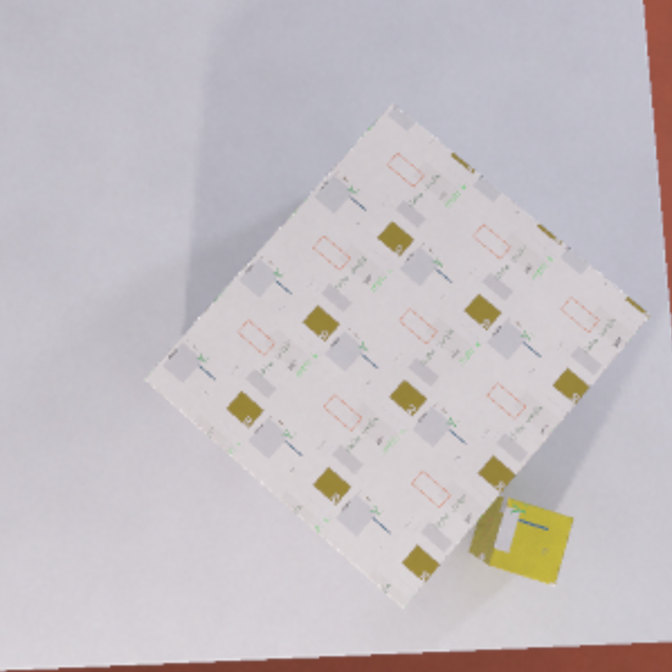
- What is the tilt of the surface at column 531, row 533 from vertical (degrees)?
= 90
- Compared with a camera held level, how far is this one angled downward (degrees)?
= 81
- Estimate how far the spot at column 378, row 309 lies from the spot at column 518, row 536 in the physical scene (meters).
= 0.146
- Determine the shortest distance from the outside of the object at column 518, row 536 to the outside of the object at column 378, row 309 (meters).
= 0.004
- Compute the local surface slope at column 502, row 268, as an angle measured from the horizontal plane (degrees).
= 0
